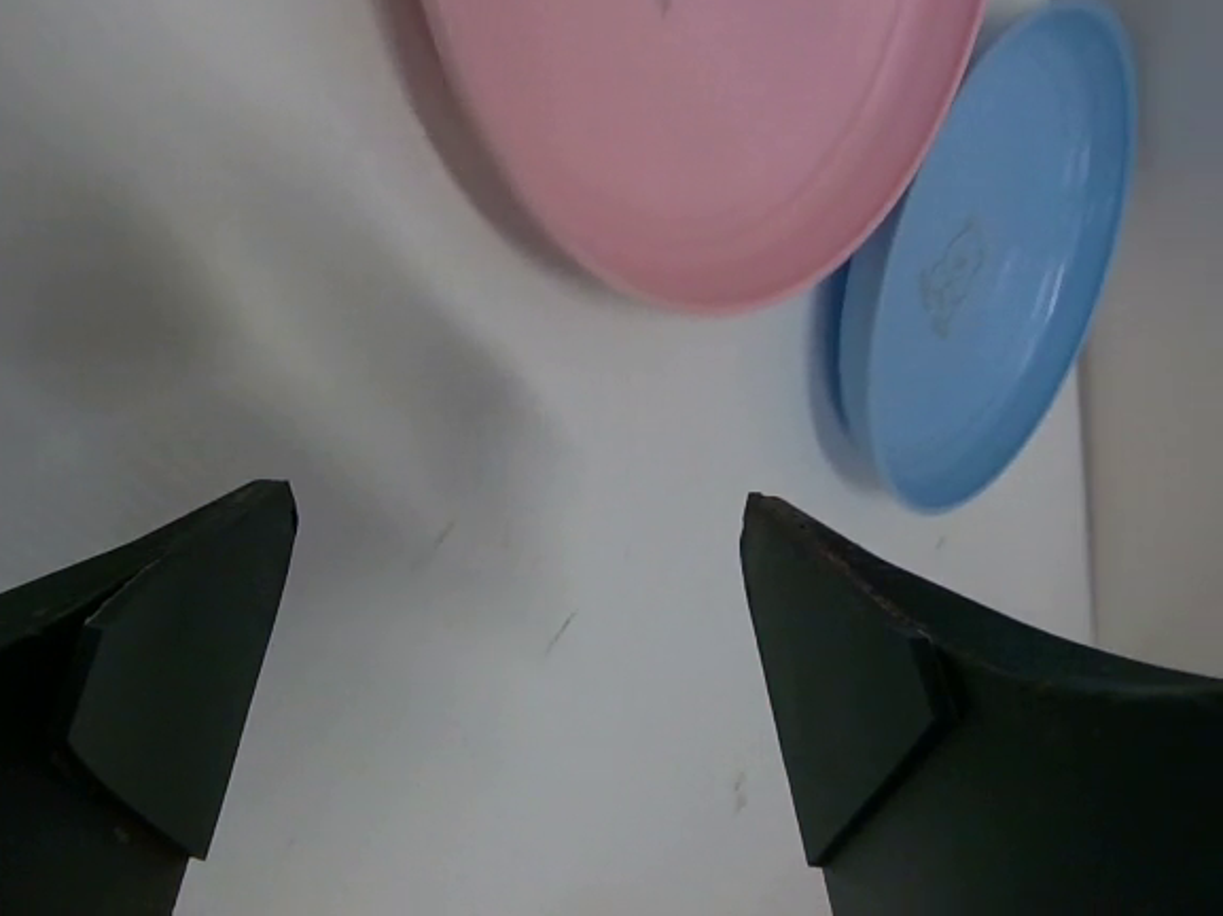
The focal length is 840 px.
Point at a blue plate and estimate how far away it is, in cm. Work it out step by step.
Location: (980, 259)
Opposite edges: (871, 460), (1129, 44)
Span in the image = sqrt((1129 - 871)^2 + (460 - 44)^2) = 490 px
True span: about 19.5 cm
Depth = focal length * true span / span in the image = 840 * 19.5 / 490 = 33.4 cm
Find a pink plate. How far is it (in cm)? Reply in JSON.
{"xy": [694, 71], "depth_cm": 22.0}
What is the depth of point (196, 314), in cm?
16.2
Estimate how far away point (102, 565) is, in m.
0.10
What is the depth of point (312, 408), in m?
0.18
